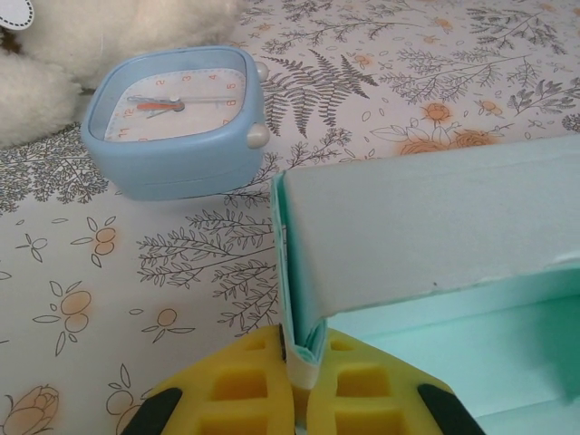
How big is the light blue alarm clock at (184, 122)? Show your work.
Actual span ≈ 8.9 cm
Opposite edges: (82, 130), (263, 117)
Span in the image = √((263 − 82)² + (130 − 117)²) = 181 px
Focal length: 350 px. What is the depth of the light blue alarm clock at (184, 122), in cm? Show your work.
Depth = focal length × actual span ÷ span in the image = 350 × 8.9 ÷ 181 = 17.2 cm
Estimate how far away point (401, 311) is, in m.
0.146
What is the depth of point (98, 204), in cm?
19.4
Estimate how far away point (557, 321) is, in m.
0.155
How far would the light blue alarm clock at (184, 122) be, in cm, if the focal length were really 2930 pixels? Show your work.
Depth = focal length × actual span ÷ span in the image = 2930 × 8.9 ÷ 181 = 144.1 cm
